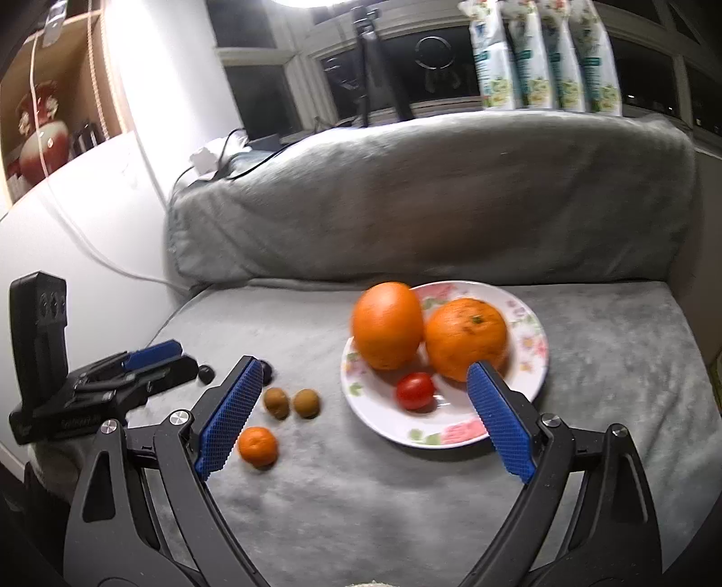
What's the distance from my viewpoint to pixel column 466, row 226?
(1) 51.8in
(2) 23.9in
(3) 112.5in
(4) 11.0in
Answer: 4
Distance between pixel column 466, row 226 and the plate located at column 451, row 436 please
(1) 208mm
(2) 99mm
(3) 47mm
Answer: 1
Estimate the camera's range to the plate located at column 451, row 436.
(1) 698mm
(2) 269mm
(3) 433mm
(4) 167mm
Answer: 4
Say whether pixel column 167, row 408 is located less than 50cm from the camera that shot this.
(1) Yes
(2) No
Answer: 1
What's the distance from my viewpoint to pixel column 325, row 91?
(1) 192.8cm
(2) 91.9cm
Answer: 2
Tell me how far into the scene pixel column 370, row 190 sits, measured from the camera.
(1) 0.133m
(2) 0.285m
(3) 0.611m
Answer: 2
